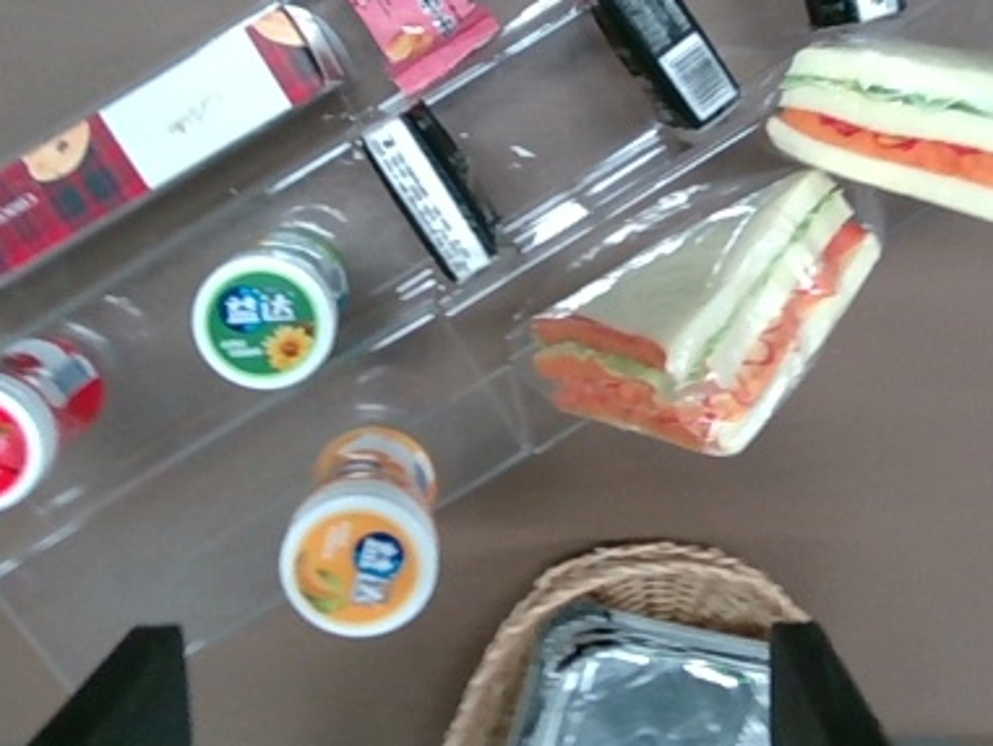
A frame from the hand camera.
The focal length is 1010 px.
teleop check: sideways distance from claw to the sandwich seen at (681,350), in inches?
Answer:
right 2.0 inches
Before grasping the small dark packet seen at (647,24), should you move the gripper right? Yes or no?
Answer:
yes
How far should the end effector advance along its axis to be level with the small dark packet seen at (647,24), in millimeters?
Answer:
283 millimeters
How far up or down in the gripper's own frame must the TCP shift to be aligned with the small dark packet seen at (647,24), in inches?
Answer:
up 5.0 inches
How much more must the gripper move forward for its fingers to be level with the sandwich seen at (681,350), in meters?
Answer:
0.175 meters
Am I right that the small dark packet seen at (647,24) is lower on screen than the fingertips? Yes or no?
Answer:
no
